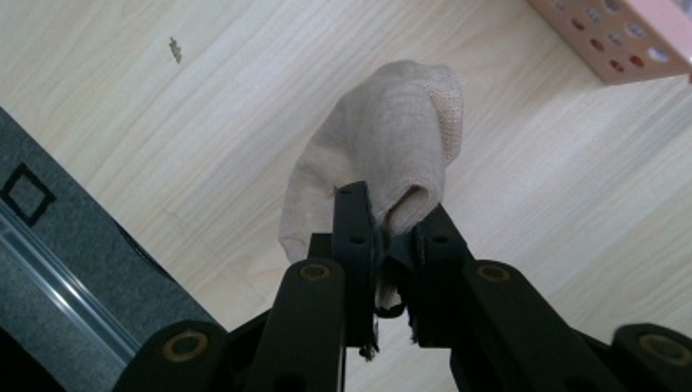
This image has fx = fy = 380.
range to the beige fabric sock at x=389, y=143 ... 3.8 in
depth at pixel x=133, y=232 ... 10.1 in
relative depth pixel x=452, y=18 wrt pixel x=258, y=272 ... -1.3 in
